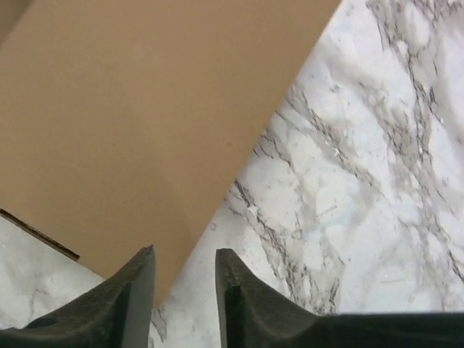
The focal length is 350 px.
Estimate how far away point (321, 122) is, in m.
0.308
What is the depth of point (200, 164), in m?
0.233
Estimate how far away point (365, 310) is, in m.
0.297
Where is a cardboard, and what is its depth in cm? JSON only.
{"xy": [109, 125], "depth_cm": 23.0}
